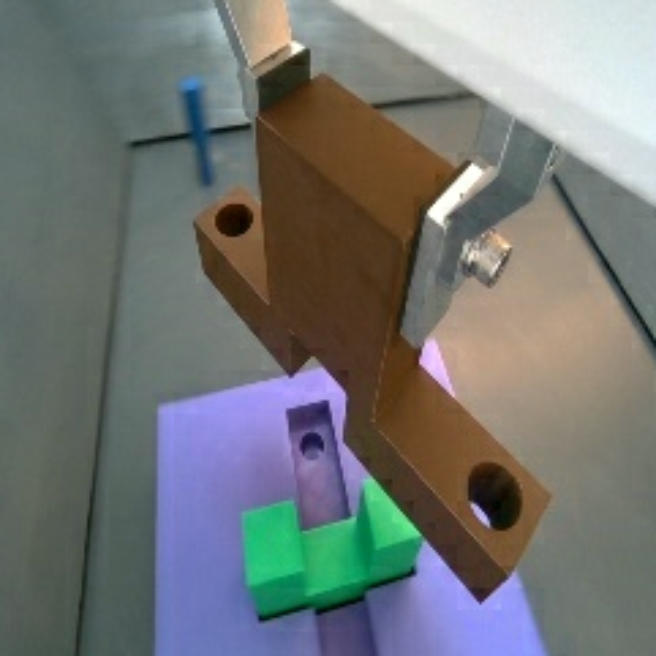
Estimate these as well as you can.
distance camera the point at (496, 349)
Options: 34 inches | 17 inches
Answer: 17 inches
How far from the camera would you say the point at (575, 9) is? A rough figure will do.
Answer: 2 inches
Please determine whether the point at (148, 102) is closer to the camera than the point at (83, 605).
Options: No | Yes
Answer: No
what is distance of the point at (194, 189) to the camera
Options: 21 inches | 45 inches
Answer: 21 inches
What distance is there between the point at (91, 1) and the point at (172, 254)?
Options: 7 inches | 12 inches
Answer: 12 inches
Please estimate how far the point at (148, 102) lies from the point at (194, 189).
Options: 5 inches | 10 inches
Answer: 5 inches
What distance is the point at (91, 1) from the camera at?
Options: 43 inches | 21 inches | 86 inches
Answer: 21 inches
